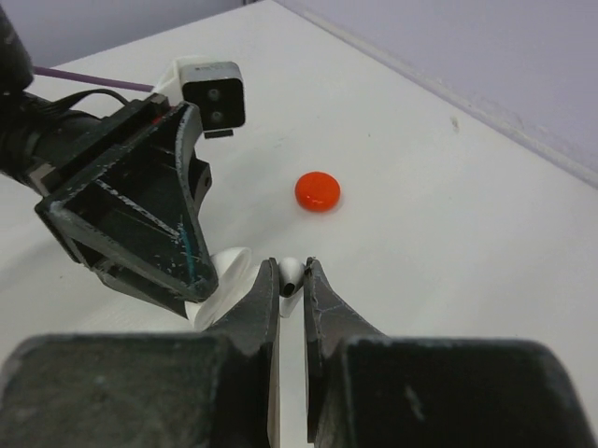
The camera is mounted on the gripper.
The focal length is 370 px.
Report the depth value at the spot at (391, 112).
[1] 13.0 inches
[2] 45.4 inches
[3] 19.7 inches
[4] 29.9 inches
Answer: [3] 19.7 inches
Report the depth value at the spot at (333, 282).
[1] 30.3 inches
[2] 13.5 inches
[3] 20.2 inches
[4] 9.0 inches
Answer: [2] 13.5 inches
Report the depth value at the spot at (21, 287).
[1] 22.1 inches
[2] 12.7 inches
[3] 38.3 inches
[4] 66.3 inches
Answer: [2] 12.7 inches
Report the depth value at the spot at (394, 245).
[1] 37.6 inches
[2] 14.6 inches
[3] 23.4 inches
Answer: [2] 14.6 inches
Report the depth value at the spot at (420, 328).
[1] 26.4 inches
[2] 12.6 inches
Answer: [2] 12.6 inches
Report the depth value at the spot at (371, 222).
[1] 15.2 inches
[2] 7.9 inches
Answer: [1] 15.2 inches
